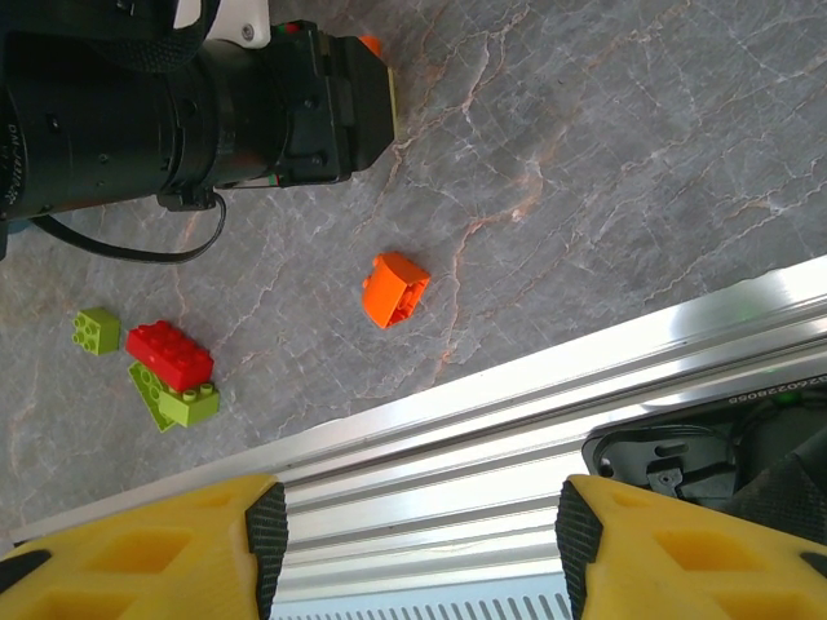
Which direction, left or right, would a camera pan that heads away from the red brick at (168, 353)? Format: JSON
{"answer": "right"}
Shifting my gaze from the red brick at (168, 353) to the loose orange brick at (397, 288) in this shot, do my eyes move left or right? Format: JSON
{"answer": "right"}
